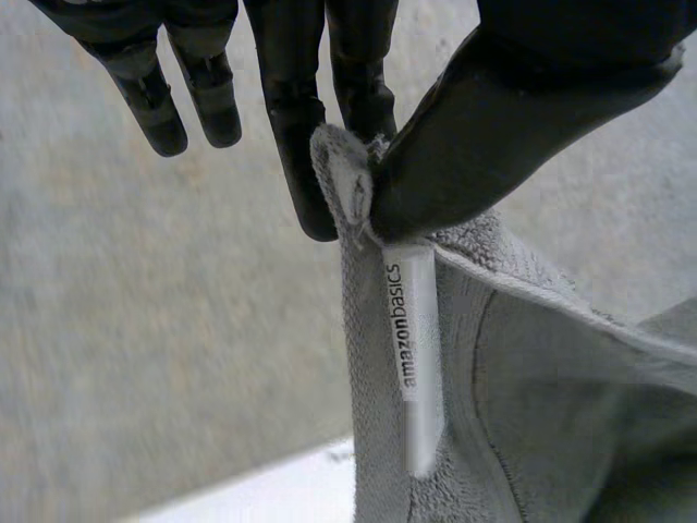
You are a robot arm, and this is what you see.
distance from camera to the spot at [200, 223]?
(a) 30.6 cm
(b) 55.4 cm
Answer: (b) 55.4 cm
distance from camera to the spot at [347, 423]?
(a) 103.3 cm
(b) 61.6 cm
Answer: (b) 61.6 cm
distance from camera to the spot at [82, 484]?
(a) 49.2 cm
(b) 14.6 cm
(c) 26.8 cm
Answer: (a) 49.2 cm
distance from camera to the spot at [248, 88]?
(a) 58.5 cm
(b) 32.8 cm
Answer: (a) 58.5 cm
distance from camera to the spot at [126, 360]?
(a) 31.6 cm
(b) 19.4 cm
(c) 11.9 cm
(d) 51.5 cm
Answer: (d) 51.5 cm
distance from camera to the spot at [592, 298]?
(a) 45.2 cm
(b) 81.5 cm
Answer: (b) 81.5 cm
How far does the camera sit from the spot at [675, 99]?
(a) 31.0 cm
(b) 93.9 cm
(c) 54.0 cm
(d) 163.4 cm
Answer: (b) 93.9 cm
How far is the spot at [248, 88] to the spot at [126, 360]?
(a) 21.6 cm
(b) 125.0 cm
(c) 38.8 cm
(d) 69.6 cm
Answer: (c) 38.8 cm
